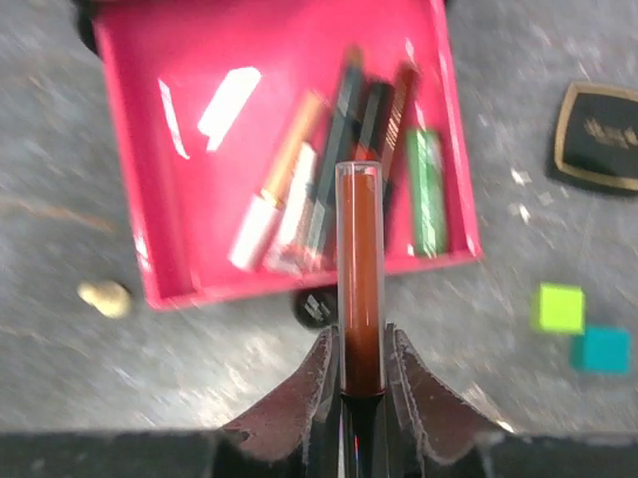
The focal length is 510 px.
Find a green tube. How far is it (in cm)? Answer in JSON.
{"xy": [422, 140], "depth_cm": 26.7}
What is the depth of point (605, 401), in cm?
30.7
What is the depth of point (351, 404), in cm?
12.7
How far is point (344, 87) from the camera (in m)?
0.268
